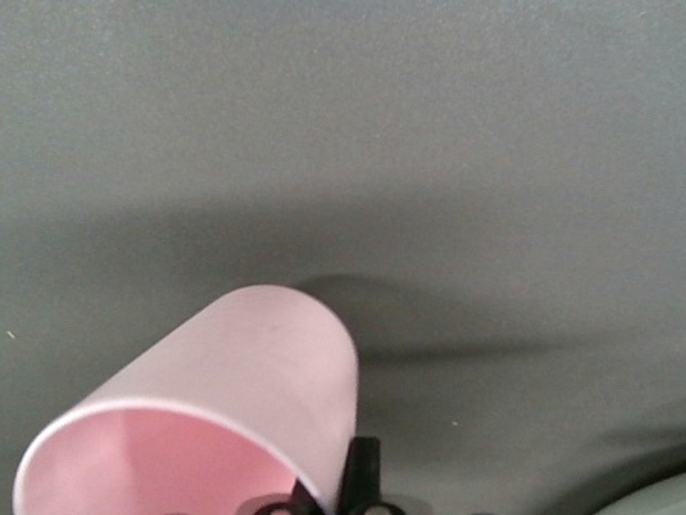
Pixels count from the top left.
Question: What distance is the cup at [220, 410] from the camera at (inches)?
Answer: Roughly 5.1 in from the viewpoint.

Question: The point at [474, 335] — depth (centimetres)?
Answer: It's roughly 21.7 cm from the lens.

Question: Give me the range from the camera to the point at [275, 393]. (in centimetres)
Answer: I'd say 14.5 cm.

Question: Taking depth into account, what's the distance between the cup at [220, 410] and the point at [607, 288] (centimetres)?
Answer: Around 14.6 cm.

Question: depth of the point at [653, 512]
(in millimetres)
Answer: Its depth is about 195 mm.

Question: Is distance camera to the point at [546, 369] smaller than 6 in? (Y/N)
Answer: N.

